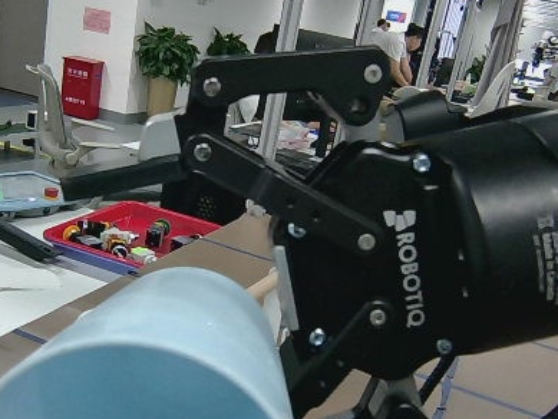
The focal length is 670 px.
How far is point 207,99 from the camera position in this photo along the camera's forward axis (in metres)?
0.189

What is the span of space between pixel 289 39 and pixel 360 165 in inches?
43.22

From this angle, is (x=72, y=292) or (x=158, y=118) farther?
(x=72, y=292)

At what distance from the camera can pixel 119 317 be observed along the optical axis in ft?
0.508

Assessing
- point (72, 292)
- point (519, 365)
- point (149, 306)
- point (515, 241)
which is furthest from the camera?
point (72, 292)

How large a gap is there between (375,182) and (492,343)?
0.061 meters

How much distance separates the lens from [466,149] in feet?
0.668

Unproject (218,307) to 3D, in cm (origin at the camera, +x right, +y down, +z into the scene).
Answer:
(-1.6, 2.7, 17.9)

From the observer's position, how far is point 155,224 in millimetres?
1323

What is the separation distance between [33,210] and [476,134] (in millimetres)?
1216

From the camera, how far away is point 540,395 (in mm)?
862

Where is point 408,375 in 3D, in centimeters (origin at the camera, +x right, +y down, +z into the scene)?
(4.2, 5.4, 21.5)

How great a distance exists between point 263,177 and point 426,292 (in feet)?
0.208

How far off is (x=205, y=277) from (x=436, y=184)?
0.076 metres

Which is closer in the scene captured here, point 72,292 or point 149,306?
point 149,306

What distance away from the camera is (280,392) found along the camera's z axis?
15.6cm

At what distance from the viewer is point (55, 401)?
17.7 centimetres

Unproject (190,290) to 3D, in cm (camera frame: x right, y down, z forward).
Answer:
(-2.5, 2.3, 18.6)

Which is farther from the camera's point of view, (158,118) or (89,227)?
(89,227)

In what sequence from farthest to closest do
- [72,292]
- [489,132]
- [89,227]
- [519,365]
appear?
[89,227]
[72,292]
[519,365]
[489,132]

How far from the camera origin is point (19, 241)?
115.4 cm

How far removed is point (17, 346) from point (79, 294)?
328 mm

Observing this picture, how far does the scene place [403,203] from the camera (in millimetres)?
203
